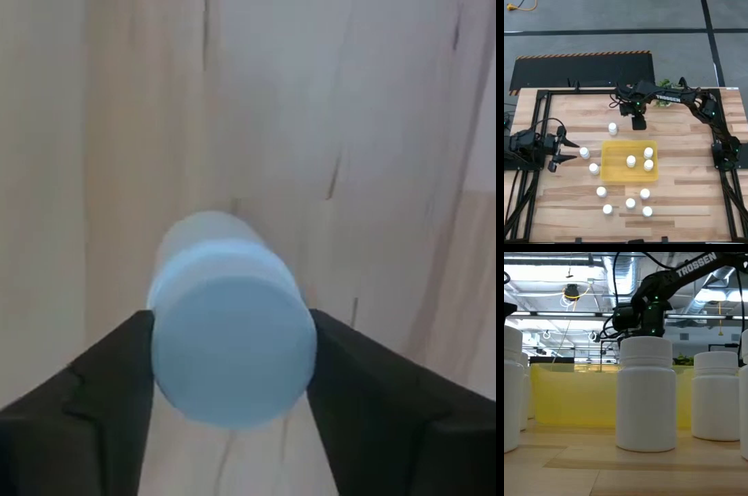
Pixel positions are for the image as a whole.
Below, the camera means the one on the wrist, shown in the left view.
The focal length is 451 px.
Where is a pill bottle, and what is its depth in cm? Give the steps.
Pixel: (233, 337)
Edges: (154, 326), (309, 312)
Apparent span = √((309 − 154)² + (326 − 312)²) = 156 px
Physical span ≈ 3.2 cm
Distance = focal length × physical span / apparent span = 451 × 3.2 / 156 = 9.3 cm
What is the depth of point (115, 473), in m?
0.068
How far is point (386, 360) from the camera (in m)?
0.077
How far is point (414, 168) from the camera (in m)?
0.152
